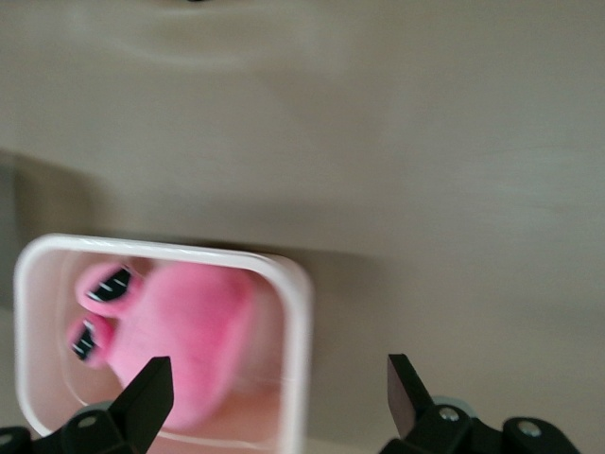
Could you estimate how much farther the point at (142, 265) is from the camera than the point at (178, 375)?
10.0 cm.
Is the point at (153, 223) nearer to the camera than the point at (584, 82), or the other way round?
The point at (584, 82).
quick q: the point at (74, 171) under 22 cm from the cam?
No.
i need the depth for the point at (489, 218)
40.7 cm.
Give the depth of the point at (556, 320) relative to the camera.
40.0 cm.
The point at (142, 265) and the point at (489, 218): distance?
42.6 cm.
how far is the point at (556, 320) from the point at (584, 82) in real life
25.3 cm.
